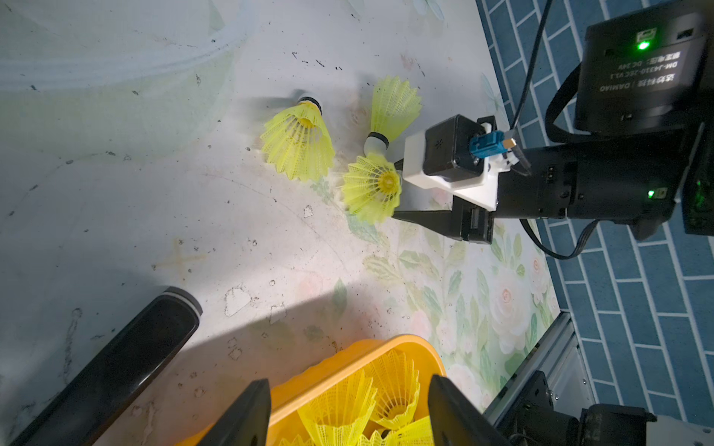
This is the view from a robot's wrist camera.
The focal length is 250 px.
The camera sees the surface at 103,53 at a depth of 17.9 centimeters.
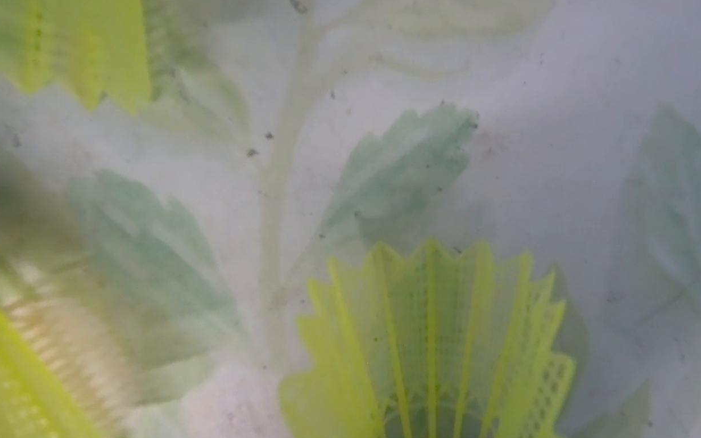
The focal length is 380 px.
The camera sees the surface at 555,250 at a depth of 8.8 centimeters.
